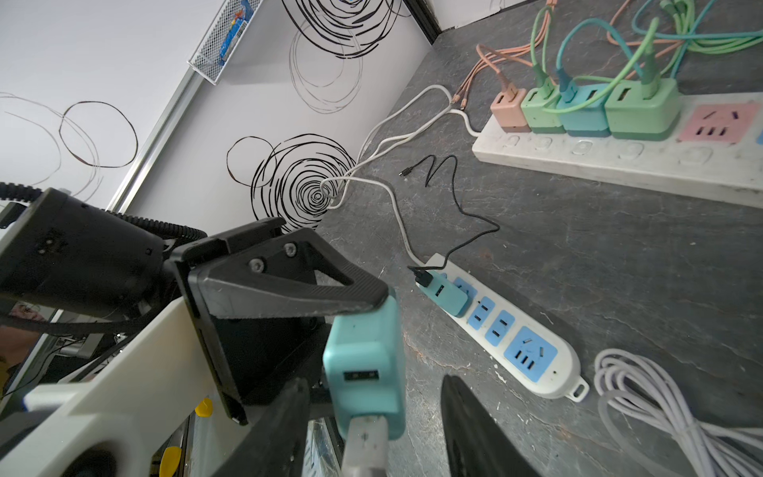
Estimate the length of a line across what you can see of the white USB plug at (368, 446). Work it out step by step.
Real size ≈ 1.4 cm
Endpoints: (345, 446), (388, 446)
Apparent size = 388 − 345 = 43 px
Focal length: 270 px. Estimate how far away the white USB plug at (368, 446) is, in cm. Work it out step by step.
Depth = focal length × real size / apparent size = 270 × 1.4 / 43 = 8.8 cm
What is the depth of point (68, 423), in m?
0.083
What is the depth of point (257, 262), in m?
0.130
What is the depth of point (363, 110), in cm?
75.9
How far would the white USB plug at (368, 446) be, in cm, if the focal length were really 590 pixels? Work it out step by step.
Depth = focal length × real size / apparent size = 590 × 1.4 / 43 = 19.2 cm
